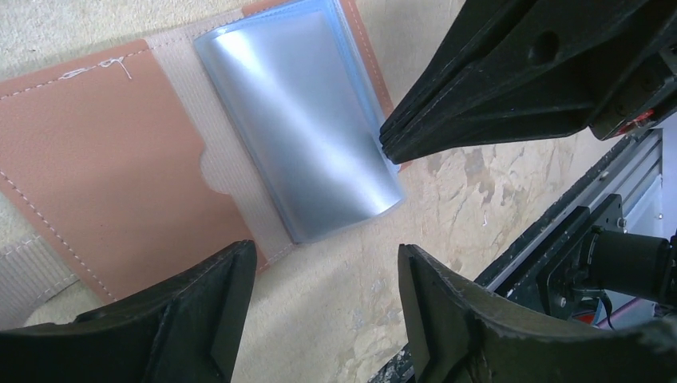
[INFO] the top sleeve at (303, 136) axial distance ahead of gripper (m): 0.038
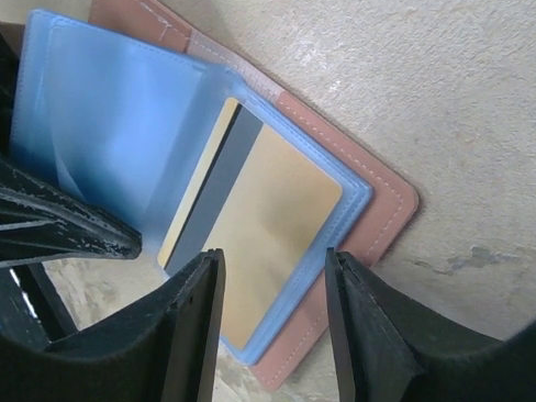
[INFO] the credit card at (272, 201) axial distance ahead of gripper (m): 0.030
